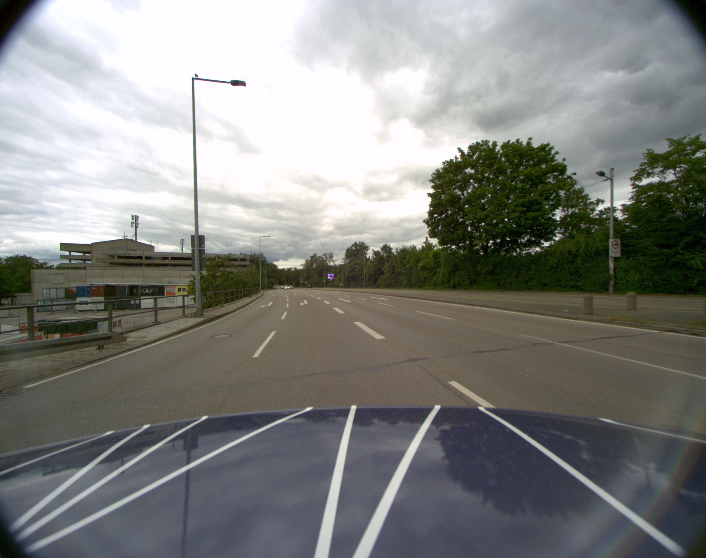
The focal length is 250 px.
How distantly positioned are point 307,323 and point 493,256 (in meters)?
24.0

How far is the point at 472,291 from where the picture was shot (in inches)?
1085

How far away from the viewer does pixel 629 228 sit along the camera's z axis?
682 inches

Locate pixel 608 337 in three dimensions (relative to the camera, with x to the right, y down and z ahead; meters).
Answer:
(6.70, 1.46, 6.53)

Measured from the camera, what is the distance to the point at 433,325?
8.99m

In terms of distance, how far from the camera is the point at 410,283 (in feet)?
135

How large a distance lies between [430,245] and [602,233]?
81.3 feet

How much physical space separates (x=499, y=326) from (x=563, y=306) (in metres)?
6.33

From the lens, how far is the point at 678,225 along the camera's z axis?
14913 mm

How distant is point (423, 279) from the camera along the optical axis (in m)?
37.6

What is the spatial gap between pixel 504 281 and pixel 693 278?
39.7ft

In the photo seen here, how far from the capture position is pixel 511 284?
24600 mm

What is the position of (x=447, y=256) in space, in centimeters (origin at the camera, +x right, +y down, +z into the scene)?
(1211, -329, 3224)

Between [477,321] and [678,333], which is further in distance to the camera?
[477,321]

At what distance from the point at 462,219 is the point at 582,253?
10349 mm

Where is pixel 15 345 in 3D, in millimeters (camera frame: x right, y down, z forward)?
(-22952, 4338, 16787)

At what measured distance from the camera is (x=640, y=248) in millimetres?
15721

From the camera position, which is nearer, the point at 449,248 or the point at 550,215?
the point at 550,215

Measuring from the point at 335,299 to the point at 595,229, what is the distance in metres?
21.6

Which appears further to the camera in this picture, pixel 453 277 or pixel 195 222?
pixel 453 277

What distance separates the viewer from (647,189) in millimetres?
15286

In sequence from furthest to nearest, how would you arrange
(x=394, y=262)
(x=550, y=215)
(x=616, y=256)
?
(x=394, y=262) > (x=550, y=215) > (x=616, y=256)

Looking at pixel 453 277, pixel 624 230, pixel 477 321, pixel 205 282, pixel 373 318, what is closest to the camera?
pixel 477 321
